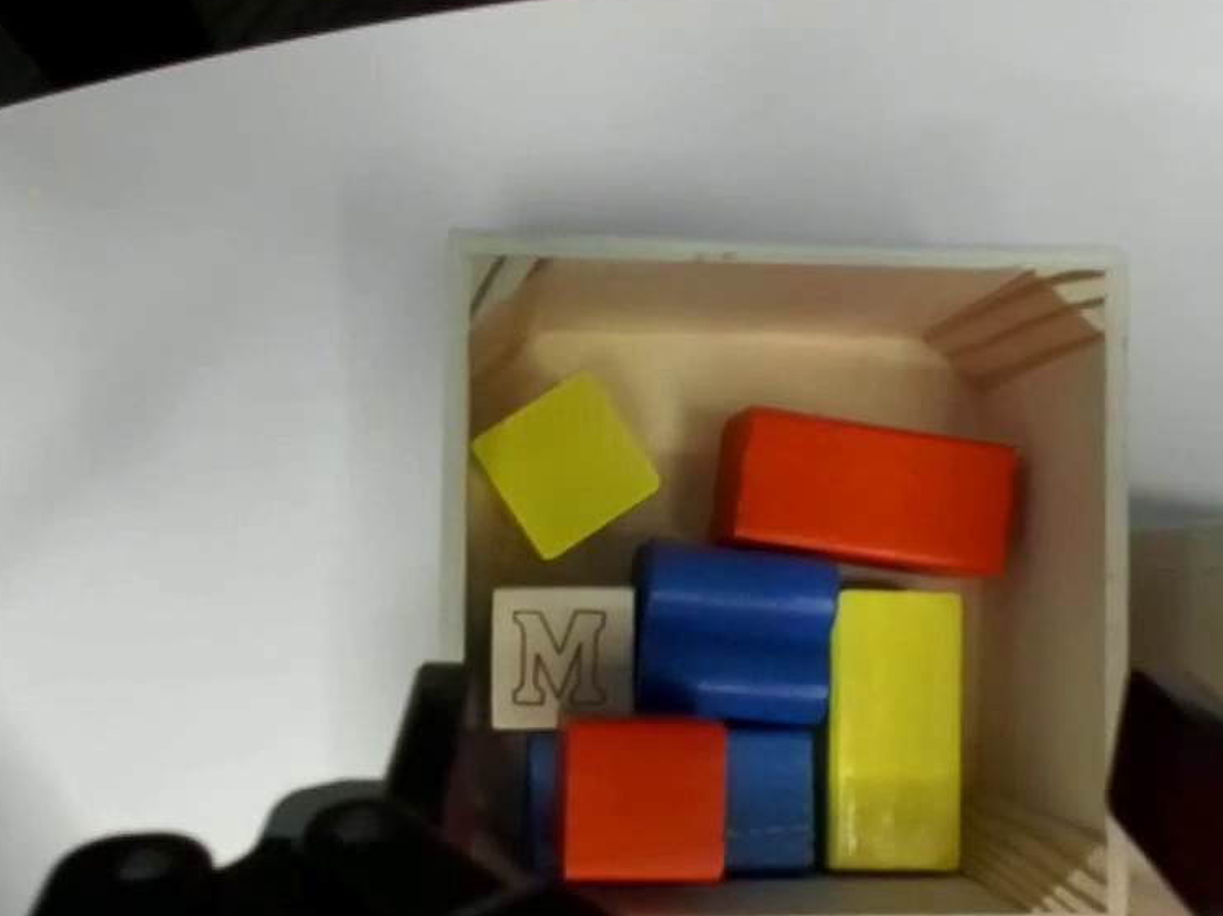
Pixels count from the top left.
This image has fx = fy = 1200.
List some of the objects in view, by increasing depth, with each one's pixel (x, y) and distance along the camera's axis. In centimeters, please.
red block: [644, 798]; 23.3 cm
blue block: [542, 811]; 24.6 cm
blue block: [770, 828]; 25.4 cm
blue block: [724, 634]; 25.7 cm
yellow block: [893, 741]; 25.9 cm
wooden letter block: [555, 654]; 25.9 cm
red block: [888, 498]; 26.1 cm
yellow block: [565, 465]; 26.2 cm

